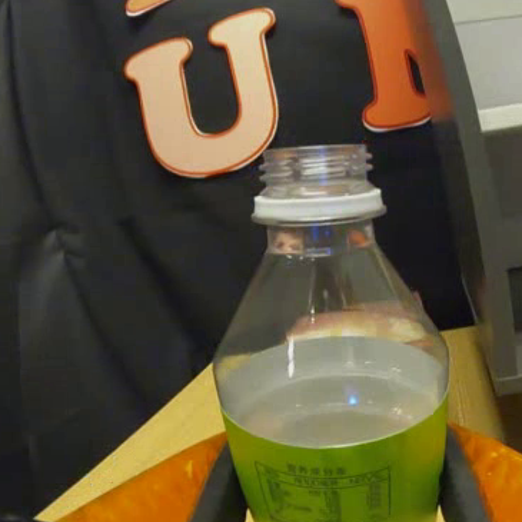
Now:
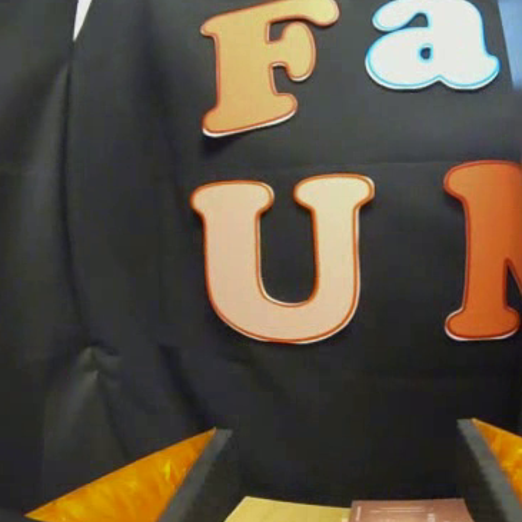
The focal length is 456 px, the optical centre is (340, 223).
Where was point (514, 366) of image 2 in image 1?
[434, 153]
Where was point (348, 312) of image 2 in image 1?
[271, 126]
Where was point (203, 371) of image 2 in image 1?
[160, 233]
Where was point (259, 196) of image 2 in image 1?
[180, 49]
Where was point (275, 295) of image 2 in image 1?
[206, 129]
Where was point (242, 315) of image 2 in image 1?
[181, 157]
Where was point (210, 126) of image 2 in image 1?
[132, 8]
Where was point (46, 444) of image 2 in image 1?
[22, 331]
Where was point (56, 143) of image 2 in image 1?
[5, 60]
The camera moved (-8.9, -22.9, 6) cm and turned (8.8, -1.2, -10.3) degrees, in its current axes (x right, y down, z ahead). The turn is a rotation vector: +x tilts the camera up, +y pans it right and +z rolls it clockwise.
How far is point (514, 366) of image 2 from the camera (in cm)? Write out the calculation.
Same point in image 1: (434, 153)
Lens distortion: too large to triangulate
Depth ≈ 65.0 cm
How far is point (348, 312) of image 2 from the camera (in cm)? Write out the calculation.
Same point in image 1: (271, 126)
Lens distortion: too large to triangulate
Depth ≈ 72.2 cm
